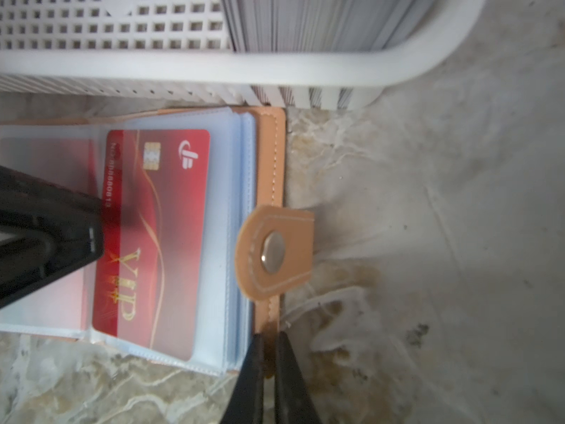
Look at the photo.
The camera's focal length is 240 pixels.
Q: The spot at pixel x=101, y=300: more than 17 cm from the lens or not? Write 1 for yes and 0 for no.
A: 0
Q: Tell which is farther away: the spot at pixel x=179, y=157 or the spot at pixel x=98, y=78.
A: The spot at pixel x=179, y=157.
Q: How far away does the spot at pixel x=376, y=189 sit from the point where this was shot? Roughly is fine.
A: 9 cm.
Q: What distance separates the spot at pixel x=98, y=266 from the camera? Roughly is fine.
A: 10 cm.
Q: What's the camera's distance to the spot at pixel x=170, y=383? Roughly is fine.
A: 11 cm.
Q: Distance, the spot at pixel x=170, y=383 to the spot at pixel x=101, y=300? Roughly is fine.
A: 5 cm.
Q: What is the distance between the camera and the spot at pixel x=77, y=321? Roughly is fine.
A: 10 cm.
